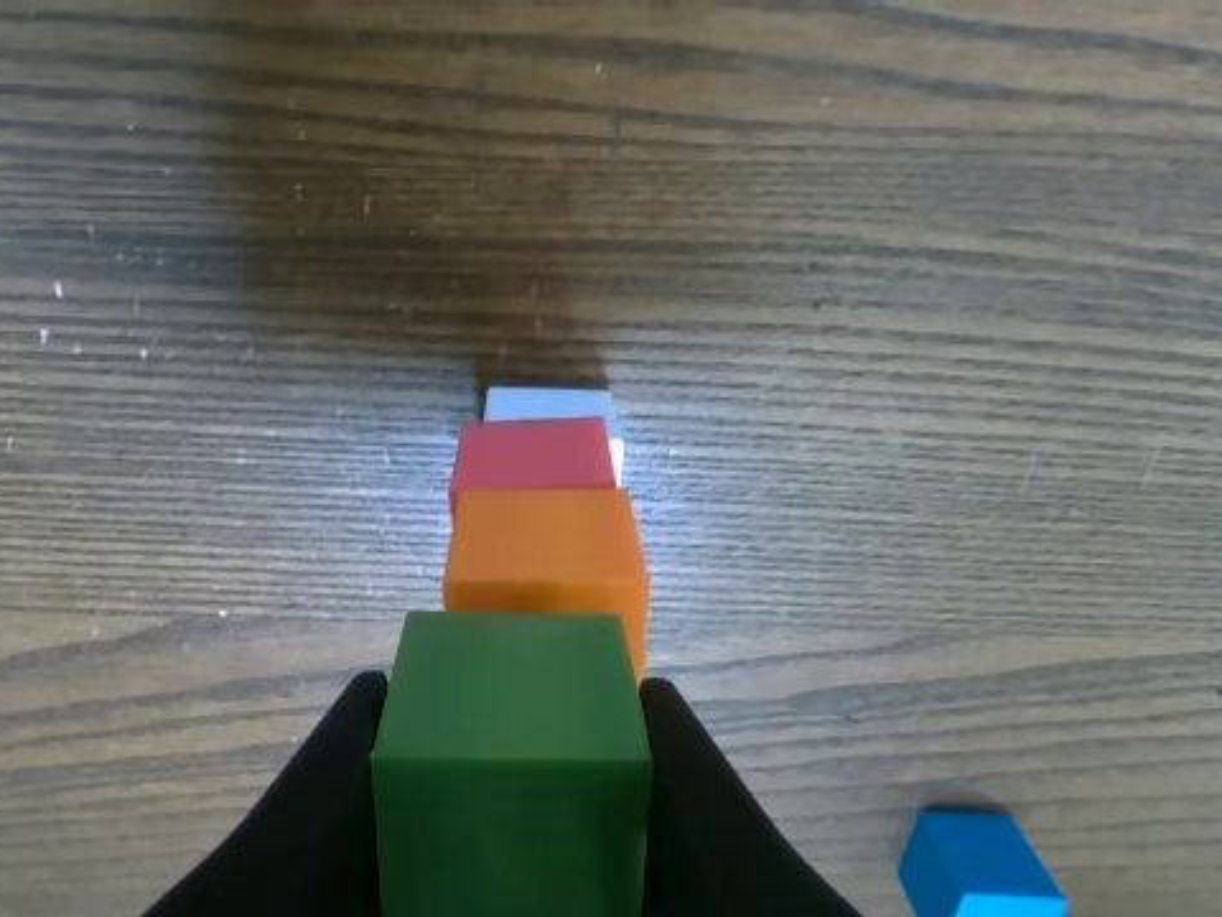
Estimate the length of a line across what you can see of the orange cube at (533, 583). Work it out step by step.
Physical size ≈ 2.6 cm
Edges: (444, 583), (647, 583)
Apparent size = 647 - 444 = 203 px
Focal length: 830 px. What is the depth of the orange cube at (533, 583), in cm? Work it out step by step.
Distance = focal length * physical size / apparent size = 830 * 2.6 / 203 = 10.6 cm
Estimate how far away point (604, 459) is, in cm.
13.4
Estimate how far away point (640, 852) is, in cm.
7.9
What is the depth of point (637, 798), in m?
0.077
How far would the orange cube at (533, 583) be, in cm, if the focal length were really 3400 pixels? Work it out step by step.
Distance = focal length * physical size / apparent size = 3400 * 2.6 / 203 = 43.5 cm
